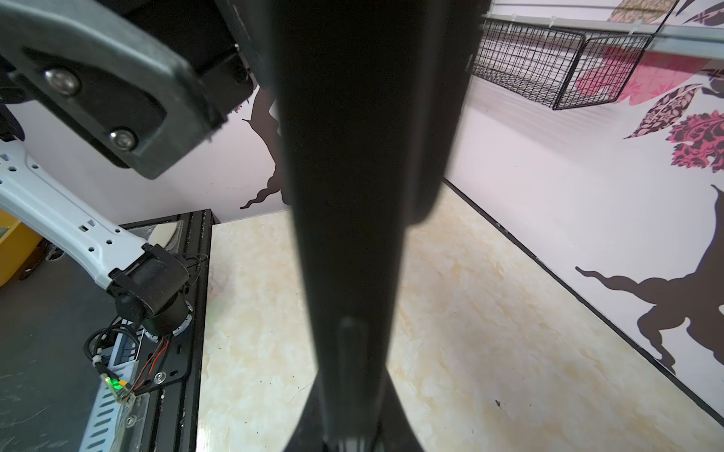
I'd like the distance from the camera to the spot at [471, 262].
581 mm

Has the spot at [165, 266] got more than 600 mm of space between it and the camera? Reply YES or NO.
NO

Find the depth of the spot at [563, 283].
569 mm

